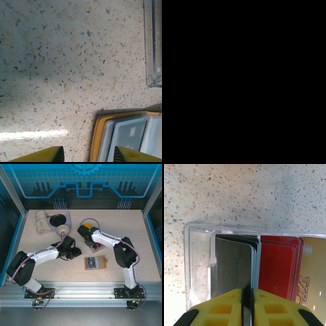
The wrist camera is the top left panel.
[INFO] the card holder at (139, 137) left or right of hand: Right
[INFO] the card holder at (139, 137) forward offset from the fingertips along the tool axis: 8.1 cm
